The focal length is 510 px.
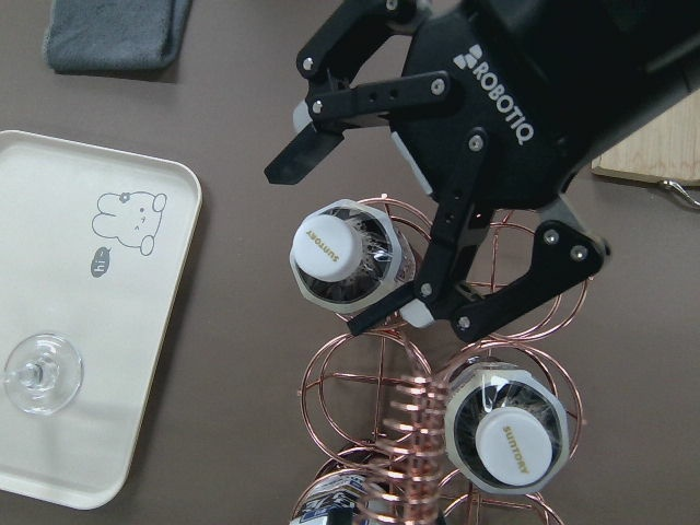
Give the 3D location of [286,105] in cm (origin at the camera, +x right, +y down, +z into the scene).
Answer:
(-6.2, -15.4, 48.9)

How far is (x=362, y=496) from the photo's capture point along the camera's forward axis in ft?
0.970

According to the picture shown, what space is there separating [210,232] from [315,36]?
11.72 inches

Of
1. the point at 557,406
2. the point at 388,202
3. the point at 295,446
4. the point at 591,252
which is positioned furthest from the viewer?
the point at 388,202

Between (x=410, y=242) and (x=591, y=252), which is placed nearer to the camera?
(x=591, y=252)

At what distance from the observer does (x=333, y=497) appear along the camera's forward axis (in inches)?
11.37

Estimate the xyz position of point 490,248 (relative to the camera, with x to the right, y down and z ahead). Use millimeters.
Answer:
(127, -15, 461)

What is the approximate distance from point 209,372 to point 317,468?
125 mm

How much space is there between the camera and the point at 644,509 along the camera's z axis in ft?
1.382

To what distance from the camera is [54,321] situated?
457 millimetres

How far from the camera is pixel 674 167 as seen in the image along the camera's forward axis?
1.505 feet

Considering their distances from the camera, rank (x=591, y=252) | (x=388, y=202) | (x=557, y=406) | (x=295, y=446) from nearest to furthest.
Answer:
(x=591, y=252)
(x=557, y=406)
(x=295, y=446)
(x=388, y=202)

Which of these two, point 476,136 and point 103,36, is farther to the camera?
point 103,36

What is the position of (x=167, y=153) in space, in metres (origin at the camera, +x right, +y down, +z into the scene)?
(-0.173, -0.106, 0.484)

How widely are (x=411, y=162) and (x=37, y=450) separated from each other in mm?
430

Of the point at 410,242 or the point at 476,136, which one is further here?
the point at 410,242

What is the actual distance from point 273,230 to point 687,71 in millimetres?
362

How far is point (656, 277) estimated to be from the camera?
0.453 m

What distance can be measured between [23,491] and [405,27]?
1.539 feet

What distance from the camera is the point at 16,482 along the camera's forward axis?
0.430 m

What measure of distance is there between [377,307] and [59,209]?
38.6cm

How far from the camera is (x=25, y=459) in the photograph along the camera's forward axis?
437 mm

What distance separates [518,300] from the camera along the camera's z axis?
0.604 feet
